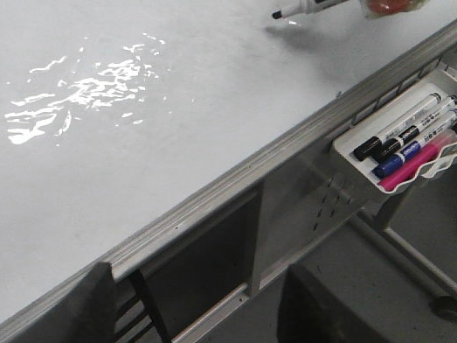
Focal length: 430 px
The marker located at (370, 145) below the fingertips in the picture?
No.
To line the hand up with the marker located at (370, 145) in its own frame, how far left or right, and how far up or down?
Move 20.5 centimetres to the right and 7.5 centimetres down.
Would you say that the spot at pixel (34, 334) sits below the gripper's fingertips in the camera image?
Yes.
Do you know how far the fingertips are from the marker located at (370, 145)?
Looks like 43.8 centimetres.
